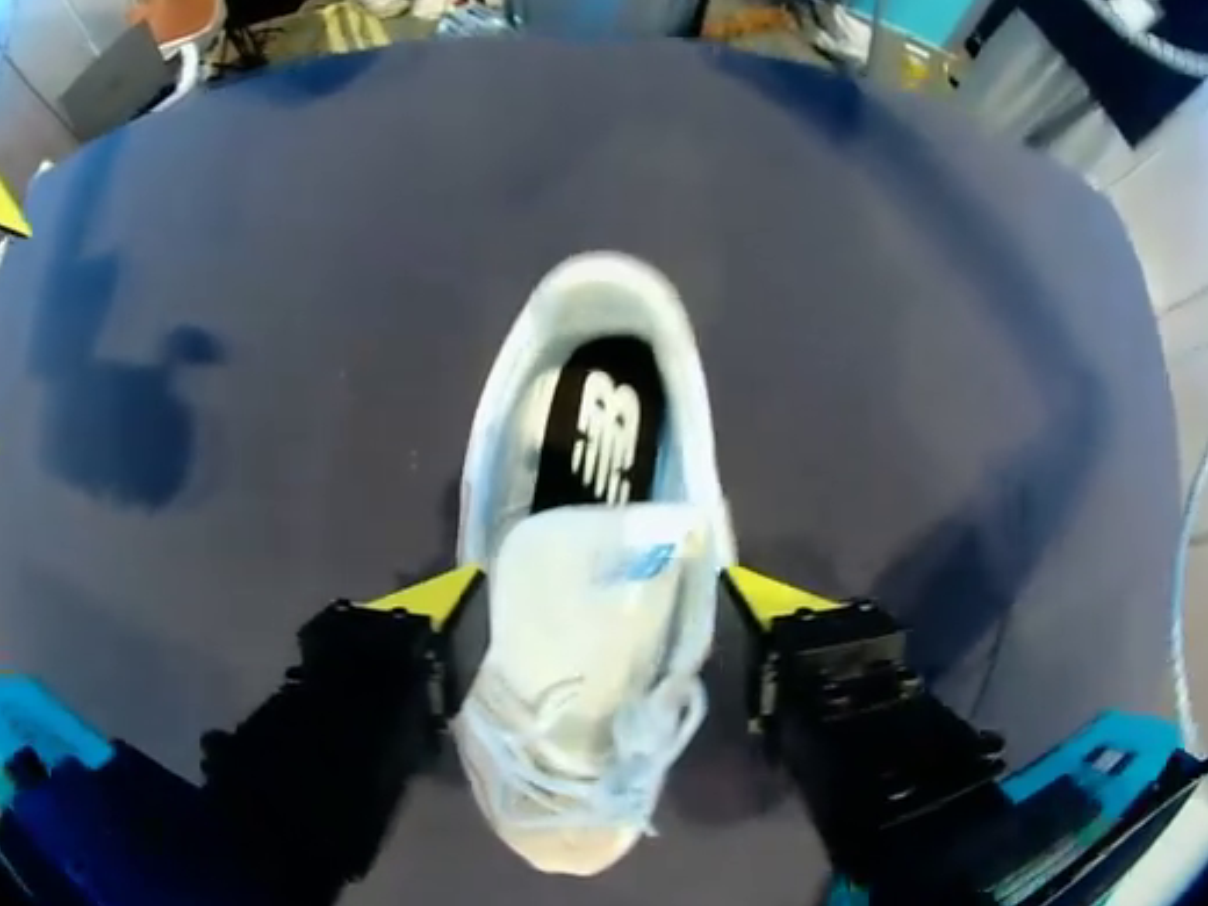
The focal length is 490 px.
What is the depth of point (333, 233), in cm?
28.0
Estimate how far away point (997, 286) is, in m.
0.309
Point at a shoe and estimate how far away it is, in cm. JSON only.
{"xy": [621, 370], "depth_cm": 20.6}
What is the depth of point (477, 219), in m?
0.287
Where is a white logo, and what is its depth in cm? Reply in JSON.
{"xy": [605, 442], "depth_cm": 20.3}
